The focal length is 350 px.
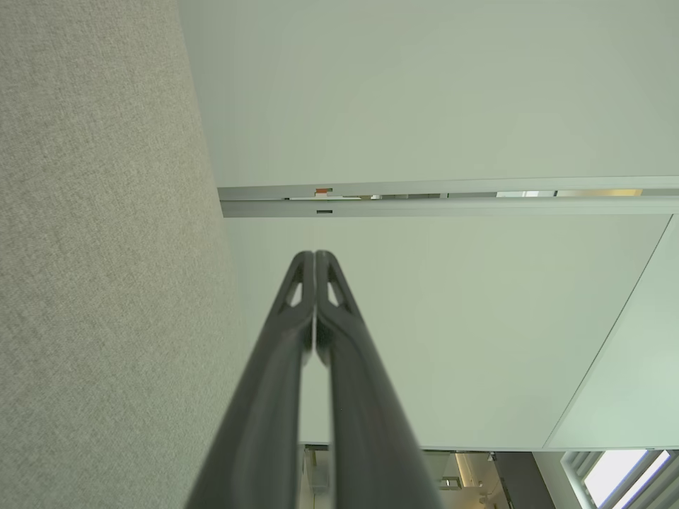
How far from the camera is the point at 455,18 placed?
554mm

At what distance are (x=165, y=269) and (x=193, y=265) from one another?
5.6 cm

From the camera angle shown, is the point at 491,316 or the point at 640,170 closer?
the point at 640,170

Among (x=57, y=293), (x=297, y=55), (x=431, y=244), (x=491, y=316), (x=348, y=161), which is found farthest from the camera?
(x=491, y=316)

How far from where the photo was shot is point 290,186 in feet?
2.289

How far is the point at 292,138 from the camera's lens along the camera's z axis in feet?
2.108

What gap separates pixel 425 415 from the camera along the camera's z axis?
1078 mm

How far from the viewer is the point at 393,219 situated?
0.736 metres

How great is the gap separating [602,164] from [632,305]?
382mm

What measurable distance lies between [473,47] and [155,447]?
2.295ft

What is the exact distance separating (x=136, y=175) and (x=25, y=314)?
0.122m

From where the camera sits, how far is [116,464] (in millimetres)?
213

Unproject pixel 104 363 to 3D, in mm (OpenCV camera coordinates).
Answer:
(-147, 69, 202)

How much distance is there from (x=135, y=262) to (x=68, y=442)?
0.115 m

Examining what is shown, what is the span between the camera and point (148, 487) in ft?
0.807

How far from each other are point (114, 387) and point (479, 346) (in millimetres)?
886

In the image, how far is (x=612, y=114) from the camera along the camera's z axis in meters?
0.646

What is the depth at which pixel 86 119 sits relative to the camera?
186mm

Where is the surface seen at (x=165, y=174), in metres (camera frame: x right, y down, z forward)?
(-0.147, -0.068, 0.278)

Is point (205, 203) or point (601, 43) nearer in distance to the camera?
point (205, 203)

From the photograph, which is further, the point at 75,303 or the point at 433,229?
the point at 433,229

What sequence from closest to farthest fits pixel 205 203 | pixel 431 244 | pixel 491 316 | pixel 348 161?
pixel 205 203, pixel 348 161, pixel 431 244, pixel 491 316

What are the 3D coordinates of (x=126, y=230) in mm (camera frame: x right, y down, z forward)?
(-147, -16, 223)
